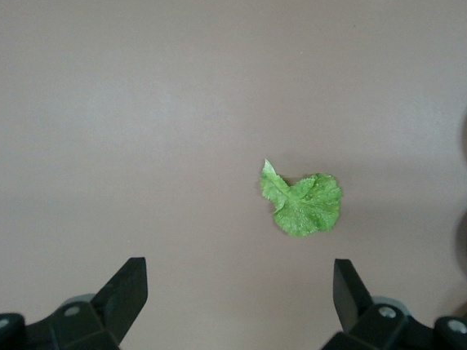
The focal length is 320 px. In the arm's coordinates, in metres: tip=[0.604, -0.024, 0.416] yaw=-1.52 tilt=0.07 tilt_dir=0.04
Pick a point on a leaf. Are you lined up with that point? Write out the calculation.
Leaf: at (309, 205)
Going straight down, the gripper lands at: (254, 186)
Gap right in the image: about 0.098 m
Gap up in the image: about -0.037 m
Image right, in the arm's axes = (cos(yaw), sin(yaw)) = (cos(-1.52), sin(-1.52)) = (0.051, -0.999)
Image up, in the arm's axes = (-sin(yaw), cos(yaw)) = (0.999, 0.051)
Move = gap right * image right + gap up * image up = 0.098 * (0.051, -0.999) + (-0.037) * (0.999, 0.051) = (-0.032, -0.100) m
New position = tip + move = (0.604, -0.024) + (-0.032, -0.100) = (0.572, -0.124) m
Distance to move = sqrt((-0.032)^2 + (-0.100)^2) = 0.105 m
Lined up (within 0.02 m)? 0.105 >= 0.02, so no
